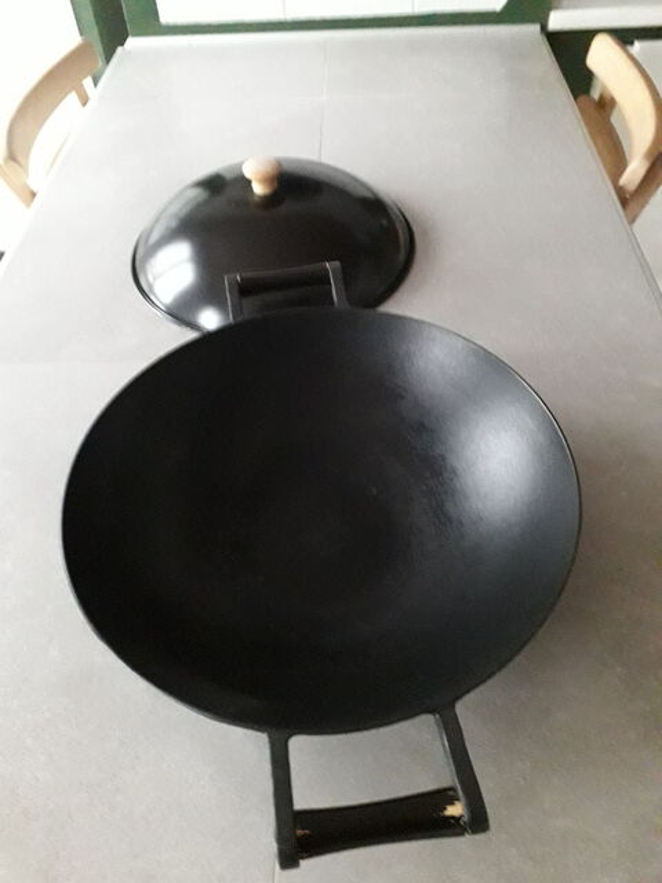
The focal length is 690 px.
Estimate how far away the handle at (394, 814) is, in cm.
36.3
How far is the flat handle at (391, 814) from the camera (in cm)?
36.3
